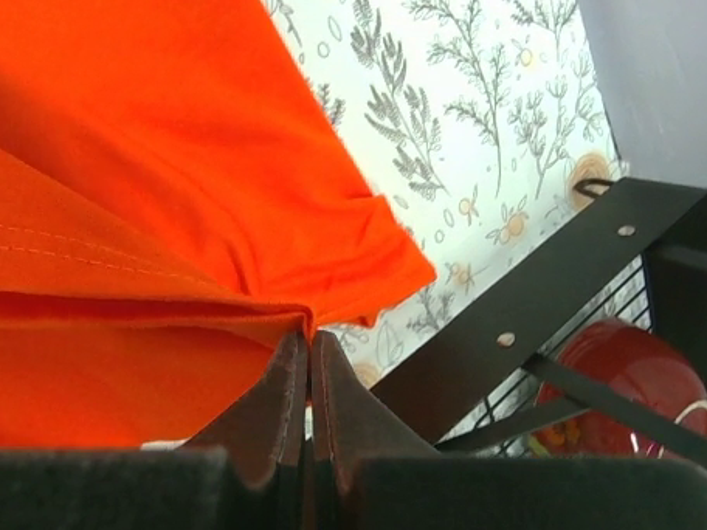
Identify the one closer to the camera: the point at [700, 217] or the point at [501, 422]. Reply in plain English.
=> I'd say the point at [501, 422].
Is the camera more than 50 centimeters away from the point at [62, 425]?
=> no
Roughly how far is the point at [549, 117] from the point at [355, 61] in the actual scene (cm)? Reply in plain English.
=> Roughly 13.6 centimeters.
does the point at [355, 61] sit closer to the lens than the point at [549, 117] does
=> yes
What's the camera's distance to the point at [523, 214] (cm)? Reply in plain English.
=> 36.4 centimeters from the camera.
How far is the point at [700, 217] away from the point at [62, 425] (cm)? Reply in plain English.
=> ~32.7 centimeters
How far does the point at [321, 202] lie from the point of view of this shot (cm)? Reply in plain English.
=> Depth: 27.2 centimeters.
